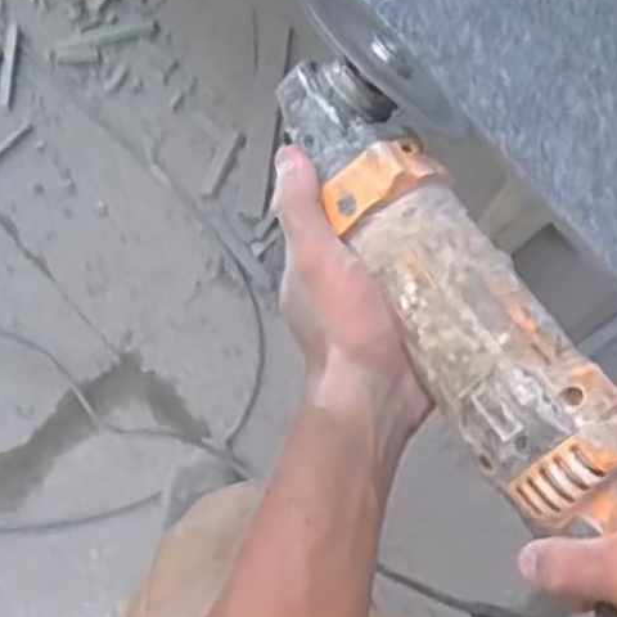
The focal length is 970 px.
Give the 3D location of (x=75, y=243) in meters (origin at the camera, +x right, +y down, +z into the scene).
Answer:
(-0.297, -0.083, 1.225)

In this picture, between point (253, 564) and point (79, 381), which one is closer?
point (253, 564)

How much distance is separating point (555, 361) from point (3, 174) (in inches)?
38.33

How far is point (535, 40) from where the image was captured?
0.508 m

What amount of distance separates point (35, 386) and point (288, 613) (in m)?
0.884

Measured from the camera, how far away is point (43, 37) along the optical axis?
1.241m

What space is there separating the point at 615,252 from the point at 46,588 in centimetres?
89.6

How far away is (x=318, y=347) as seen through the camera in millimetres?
436

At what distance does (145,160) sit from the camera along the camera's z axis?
48.76 inches

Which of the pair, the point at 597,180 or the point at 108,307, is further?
the point at 108,307

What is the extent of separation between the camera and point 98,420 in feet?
3.771

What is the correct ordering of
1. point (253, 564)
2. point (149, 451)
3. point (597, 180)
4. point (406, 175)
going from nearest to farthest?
point (253, 564)
point (406, 175)
point (597, 180)
point (149, 451)

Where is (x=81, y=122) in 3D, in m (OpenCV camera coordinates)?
(-0.292, -0.239, 1.235)

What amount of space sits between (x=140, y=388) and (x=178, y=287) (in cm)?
13.7

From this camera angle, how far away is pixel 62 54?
1244 mm

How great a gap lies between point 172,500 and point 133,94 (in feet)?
1.711

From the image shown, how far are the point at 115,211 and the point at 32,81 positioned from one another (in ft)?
0.655

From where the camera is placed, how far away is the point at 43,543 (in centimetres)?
116.6

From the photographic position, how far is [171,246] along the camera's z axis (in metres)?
1.236

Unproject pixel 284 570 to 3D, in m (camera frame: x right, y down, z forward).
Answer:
(-0.009, 0.101, 0.378)

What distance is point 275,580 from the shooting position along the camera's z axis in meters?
0.376

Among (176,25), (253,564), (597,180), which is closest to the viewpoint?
(253,564)
